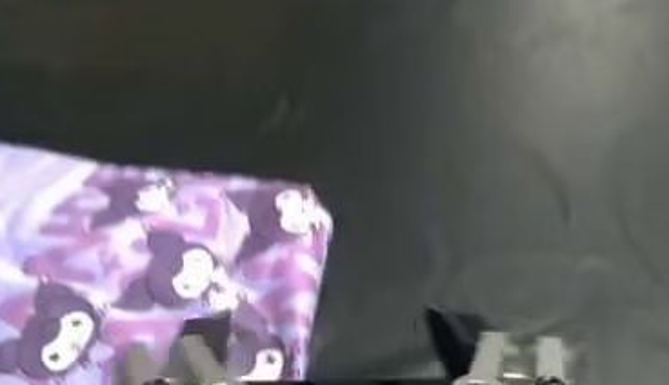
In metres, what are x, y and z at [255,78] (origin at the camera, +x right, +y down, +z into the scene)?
(-0.072, -0.103, 0.539)

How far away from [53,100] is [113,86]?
56 mm

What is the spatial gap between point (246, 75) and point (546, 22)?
0.290 metres

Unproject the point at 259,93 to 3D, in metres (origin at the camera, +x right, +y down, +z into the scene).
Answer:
(-0.066, -0.086, 0.517)

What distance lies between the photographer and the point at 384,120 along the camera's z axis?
1.527 ft

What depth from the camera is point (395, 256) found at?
13.78 inches

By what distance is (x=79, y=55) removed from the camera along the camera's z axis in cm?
61.8

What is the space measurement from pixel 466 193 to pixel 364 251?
8.3 cm

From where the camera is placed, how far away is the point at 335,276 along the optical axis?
1.120ft

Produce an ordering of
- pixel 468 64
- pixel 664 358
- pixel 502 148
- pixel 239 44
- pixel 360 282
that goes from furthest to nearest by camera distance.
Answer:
pixel 239 44
pixel 468 64
pixel 502 148
pixel 360 282
pixel 664 358

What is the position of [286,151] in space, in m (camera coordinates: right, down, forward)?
(-0.036, -0.030, 0.445)

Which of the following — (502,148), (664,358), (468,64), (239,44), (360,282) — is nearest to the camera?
(664,358)

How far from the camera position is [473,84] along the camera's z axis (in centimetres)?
50.0

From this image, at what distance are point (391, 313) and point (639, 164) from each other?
20.6 cm

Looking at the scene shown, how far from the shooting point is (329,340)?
0.305 metres

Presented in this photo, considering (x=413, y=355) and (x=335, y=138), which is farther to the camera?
(x=335, y=138)

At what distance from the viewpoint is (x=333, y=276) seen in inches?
13.45

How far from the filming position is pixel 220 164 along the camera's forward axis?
438mm

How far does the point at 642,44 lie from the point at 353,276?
0.365m

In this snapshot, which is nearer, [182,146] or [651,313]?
[651,313]

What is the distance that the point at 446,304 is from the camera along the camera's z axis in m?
0.320

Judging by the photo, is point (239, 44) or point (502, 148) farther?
point (239, 44)
